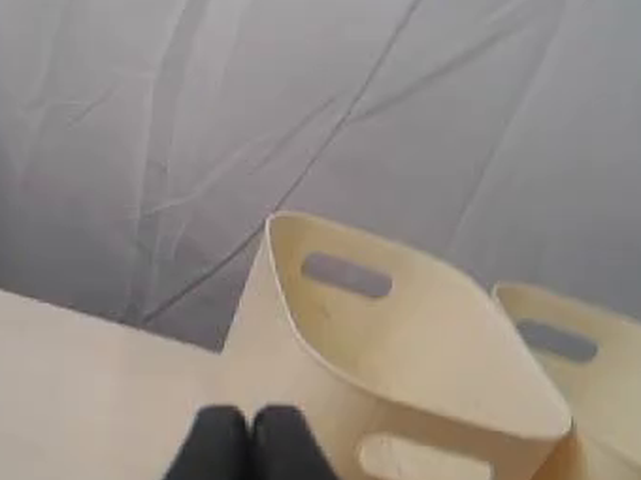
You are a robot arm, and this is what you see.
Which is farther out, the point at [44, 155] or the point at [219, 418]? point at [44, 155]
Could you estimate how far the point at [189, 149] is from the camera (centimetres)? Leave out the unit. 83.1
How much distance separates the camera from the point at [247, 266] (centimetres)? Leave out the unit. 88.6
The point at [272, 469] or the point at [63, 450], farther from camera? point at [63, 450]
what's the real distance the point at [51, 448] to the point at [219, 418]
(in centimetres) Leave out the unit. 49.7
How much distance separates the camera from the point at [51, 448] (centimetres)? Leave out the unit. 57.0
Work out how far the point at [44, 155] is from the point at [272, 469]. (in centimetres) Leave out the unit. 79.1
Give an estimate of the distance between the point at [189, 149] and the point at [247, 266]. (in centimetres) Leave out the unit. 13.0
